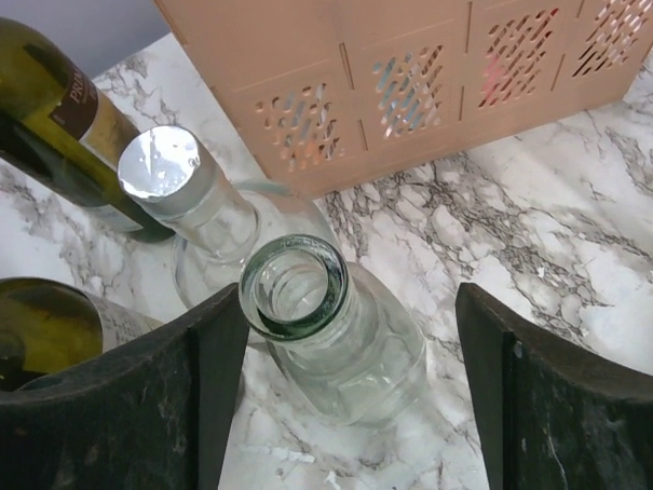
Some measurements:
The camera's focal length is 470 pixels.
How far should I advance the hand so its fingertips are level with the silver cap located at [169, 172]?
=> 4.5 centimeters ahead.
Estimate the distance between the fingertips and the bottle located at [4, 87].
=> Looks like 24.6 centimeters.
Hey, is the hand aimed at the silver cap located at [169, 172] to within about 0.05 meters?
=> no
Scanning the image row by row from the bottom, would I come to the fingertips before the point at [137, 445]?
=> No.
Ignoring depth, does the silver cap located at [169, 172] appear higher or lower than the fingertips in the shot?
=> The silver cap located at [169, 172] is higher in the shot.
